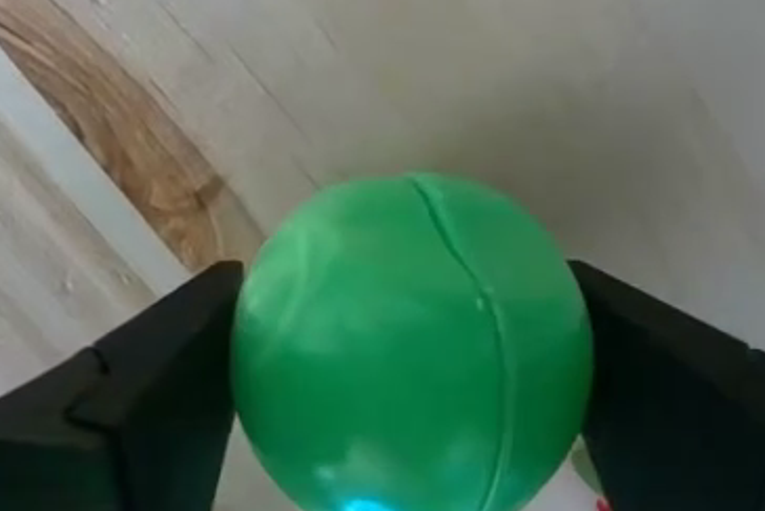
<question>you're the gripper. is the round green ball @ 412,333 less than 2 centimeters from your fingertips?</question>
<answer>no</answer>
